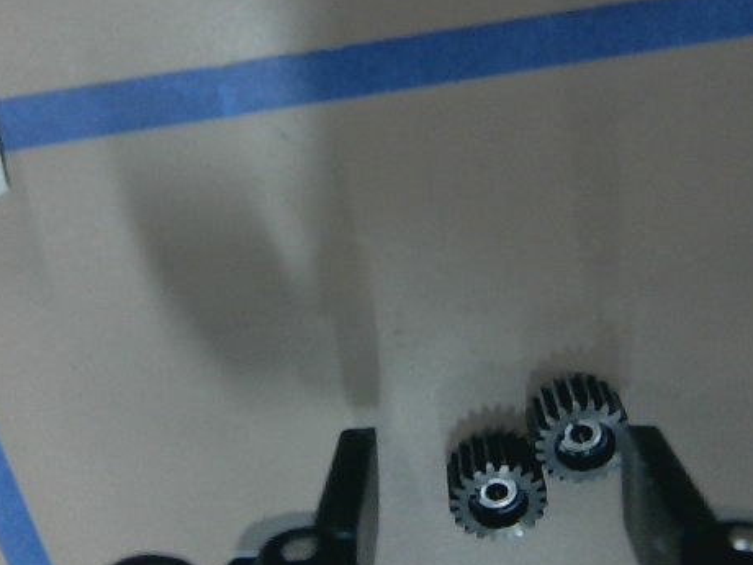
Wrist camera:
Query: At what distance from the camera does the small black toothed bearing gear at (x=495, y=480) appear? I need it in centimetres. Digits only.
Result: 16.7
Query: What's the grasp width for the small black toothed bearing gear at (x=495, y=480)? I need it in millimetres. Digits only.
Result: 21
